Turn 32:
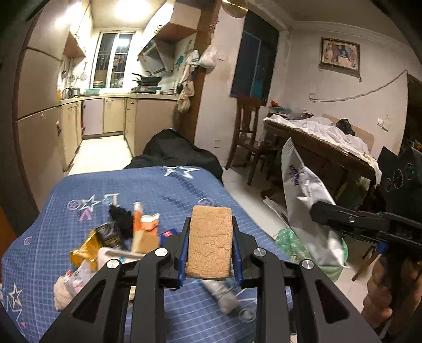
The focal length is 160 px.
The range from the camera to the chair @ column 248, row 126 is 185.8 cm.
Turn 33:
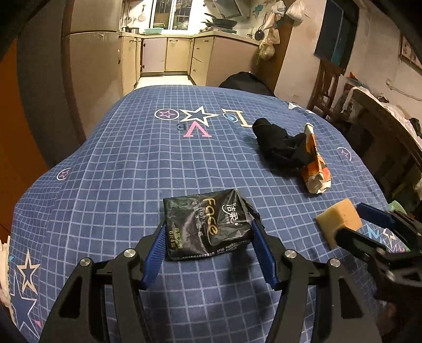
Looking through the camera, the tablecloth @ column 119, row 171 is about 14.7 cm away.
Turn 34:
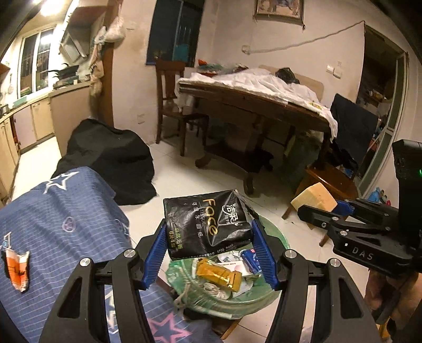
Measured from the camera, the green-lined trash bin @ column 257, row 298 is 21.7 cm away.
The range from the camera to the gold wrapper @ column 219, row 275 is 30.9 cm.
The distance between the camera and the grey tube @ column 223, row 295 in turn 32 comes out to 21.5 cm.
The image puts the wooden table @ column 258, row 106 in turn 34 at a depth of 61.0 cm.
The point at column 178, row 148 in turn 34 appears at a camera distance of 167.5 cm.
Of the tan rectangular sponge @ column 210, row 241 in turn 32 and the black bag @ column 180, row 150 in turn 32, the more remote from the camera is the black bag.
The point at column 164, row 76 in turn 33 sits 228.9 cm from the camera.
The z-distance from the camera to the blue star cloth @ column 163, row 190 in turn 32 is 46.6 cm.
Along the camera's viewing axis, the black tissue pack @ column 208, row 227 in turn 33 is 10.2 cm out.
